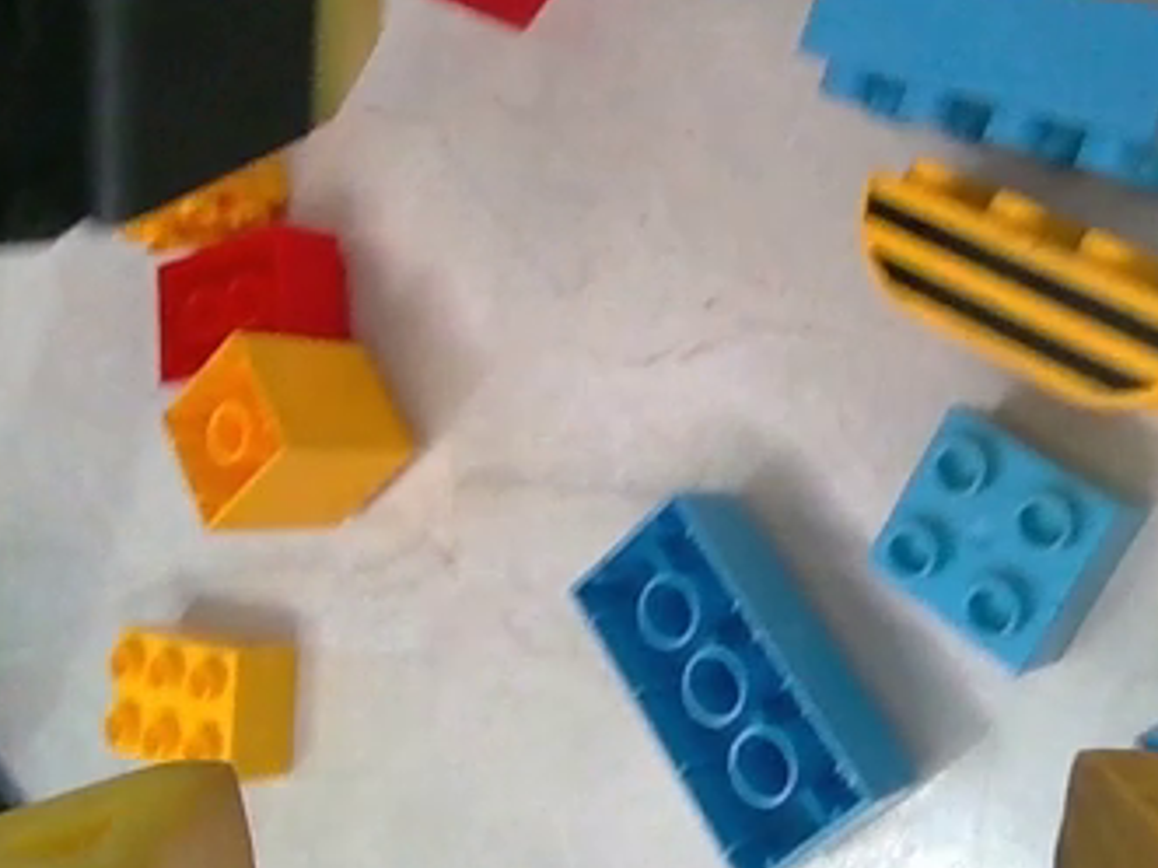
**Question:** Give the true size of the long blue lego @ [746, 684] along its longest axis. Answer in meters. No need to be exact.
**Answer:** 0.06 meters.

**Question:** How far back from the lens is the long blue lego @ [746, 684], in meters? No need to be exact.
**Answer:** 0.24 meters, roughly.

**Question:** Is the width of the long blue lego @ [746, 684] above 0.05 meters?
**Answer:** Nope.

